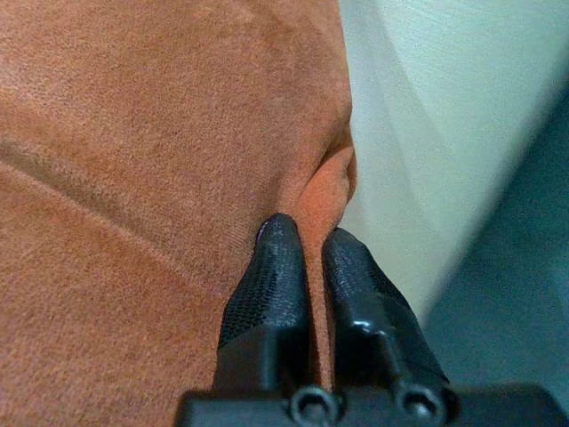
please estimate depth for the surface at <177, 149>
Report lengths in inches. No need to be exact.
Close to 4 inches.
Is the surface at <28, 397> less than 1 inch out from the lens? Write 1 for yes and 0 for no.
0
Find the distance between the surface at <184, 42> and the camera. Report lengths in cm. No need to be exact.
11 centimetres.
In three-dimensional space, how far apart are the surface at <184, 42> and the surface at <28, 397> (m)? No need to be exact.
~0.10 metres
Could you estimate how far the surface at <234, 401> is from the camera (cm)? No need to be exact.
It's roughly 6 centimetres from the lens.
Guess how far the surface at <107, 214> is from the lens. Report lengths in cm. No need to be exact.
About 8 centimetres from the camera.
